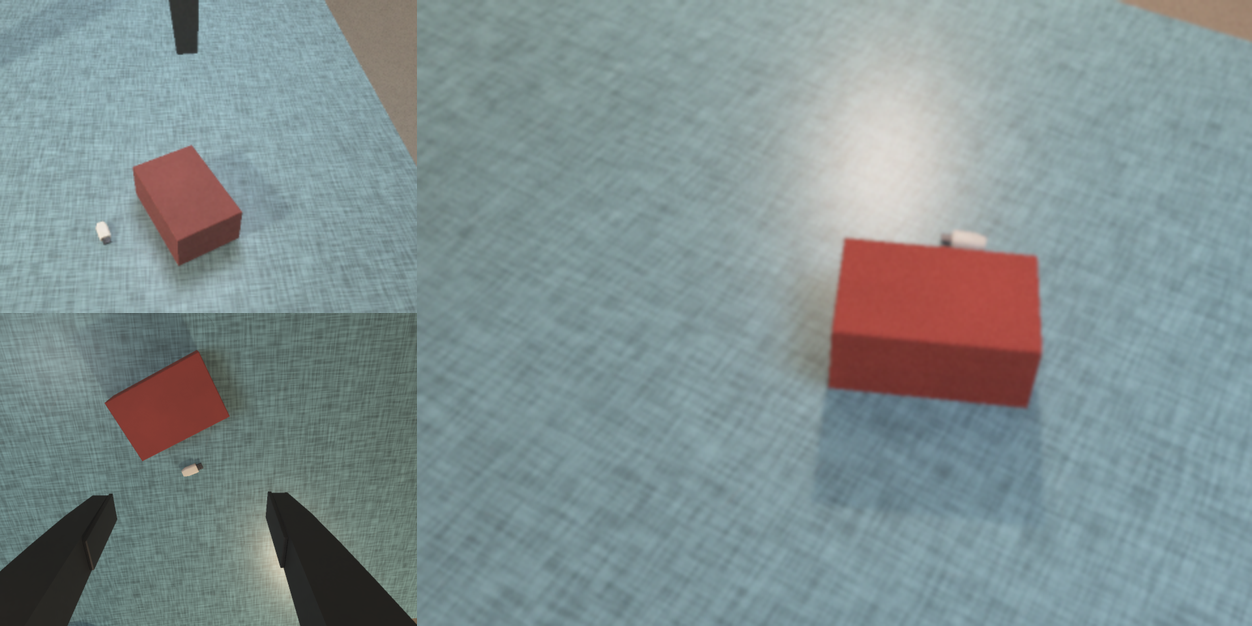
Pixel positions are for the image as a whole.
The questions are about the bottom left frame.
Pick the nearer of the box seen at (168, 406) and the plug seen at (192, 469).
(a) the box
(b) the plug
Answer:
a
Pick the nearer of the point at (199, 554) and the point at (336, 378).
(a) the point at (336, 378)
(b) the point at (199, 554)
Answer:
a
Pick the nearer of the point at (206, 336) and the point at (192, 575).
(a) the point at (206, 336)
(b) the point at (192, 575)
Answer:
a
